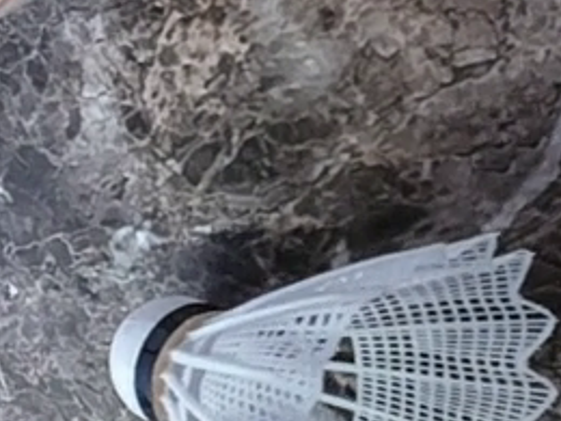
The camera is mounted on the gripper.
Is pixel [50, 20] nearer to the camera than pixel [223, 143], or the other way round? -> pixel [223, 143]
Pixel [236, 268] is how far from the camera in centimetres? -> 14.8
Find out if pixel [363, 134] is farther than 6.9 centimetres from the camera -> Yep.
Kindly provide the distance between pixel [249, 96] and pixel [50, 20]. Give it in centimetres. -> 6.9
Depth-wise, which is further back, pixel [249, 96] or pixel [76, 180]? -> pixel [76, 180]
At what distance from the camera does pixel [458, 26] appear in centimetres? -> 11.3
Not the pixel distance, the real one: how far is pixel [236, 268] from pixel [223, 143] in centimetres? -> 2.5
